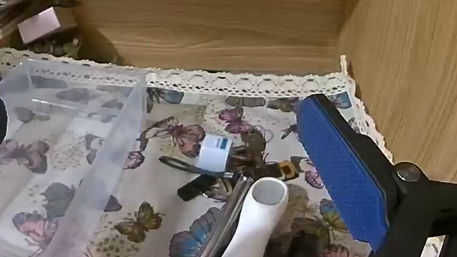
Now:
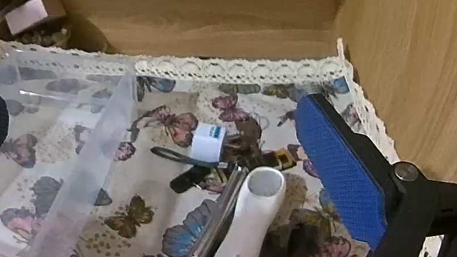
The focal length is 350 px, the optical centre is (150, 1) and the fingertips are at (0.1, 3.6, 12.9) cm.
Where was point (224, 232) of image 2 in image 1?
[229, 239]
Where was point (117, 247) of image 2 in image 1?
[126, 251]
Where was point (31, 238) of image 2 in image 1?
[42, 241]
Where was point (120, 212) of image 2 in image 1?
[129, 217]
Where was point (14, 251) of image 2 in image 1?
[26, 253]
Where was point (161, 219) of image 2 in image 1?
[168, 225]
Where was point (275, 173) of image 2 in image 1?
[279, 183]
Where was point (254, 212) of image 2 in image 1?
[258, 220]
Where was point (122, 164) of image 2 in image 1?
[131, 172]
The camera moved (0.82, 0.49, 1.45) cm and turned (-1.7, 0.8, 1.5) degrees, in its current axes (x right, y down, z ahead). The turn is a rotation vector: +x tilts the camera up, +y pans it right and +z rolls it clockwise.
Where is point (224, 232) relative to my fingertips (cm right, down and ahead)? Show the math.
Same point in image 1: (229, 239)
Lens distortion: too large to triangulate
Estimated depth ≈ 23.0 cm
Right of the camera ≈ 5.9 cm
Down from the camera ≈ 18.5 cm
From the fingertips = (right, down, depth) - fingertips = (5.9, 18.5, 23.0) - (0.1, 3.6, 12.9) = (5.8, 14.9, 10.1) cm
Would the fingertips close on that exact spot? no
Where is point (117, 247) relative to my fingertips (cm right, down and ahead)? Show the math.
Same point in image 1: (126, 251)
Lens distortion: too large to triangulate
Estimated depth ≈ 23.1 cm
Right of the camera ≈ -2.6 cm
Down from the camera ≈ 20.0 cm
From the fingertips = (right, down, depth) - fingertips = (-2.6, 20.0, 23.1) - (0.1, 3.6, 12.9) = (-2.7, 16.4, 10.2) cm
Would the fingertips close on that exact spot? no
